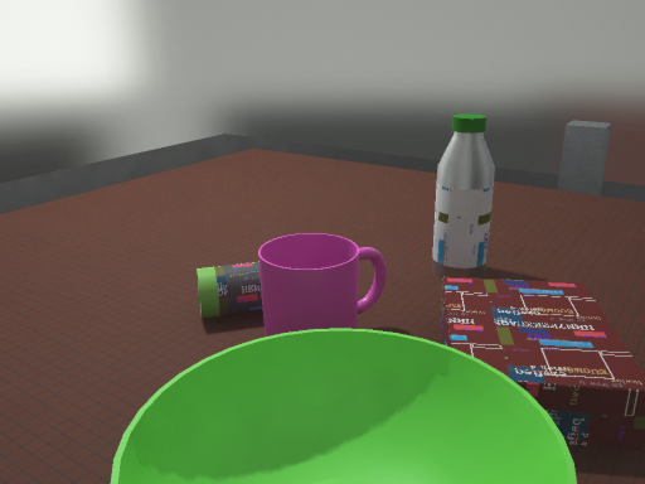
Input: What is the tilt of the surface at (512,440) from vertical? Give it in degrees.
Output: 25°
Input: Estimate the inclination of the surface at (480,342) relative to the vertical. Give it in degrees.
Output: 90°
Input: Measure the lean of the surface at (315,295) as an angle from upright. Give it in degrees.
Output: 1°
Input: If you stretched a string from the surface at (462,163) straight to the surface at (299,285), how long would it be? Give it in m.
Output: 0.218 m
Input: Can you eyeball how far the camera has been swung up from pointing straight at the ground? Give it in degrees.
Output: 70°
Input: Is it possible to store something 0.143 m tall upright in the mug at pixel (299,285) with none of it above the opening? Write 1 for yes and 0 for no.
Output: 0
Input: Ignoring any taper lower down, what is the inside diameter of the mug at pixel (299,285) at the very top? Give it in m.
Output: 0.073 m
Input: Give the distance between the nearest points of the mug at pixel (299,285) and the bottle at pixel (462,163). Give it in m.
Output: 0.106 m
